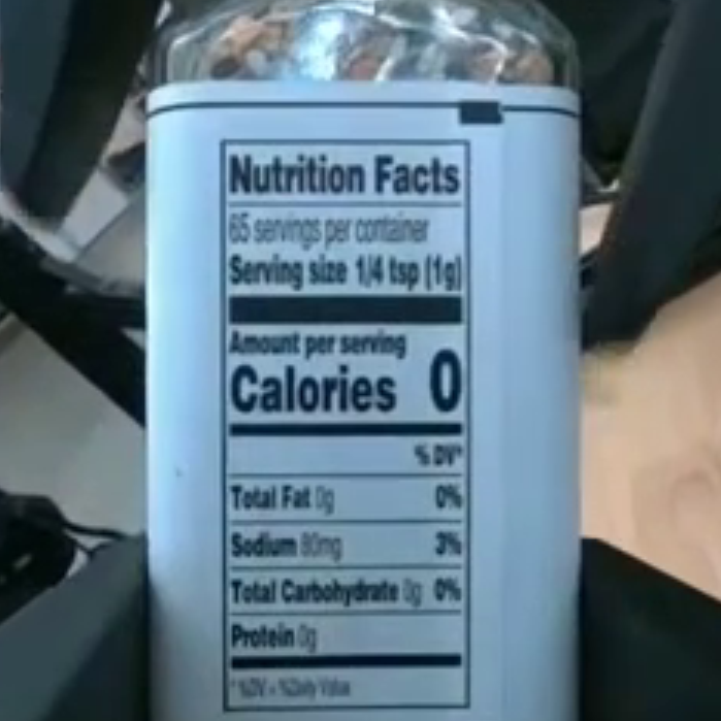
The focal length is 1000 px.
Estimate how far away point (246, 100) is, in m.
0.090
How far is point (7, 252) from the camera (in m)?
0.659
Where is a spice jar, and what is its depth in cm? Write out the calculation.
Pixel: (363, 103)
Endpoints: (150, 357), (577, 357)
Size in pixels = 577 - 150 = 427 px
Physical size: about 3.9 cm
Depth = focal length * physical size / size in pixels = 1000 * 3.9 / 427 = 9.1 cm
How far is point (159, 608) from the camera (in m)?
0.093
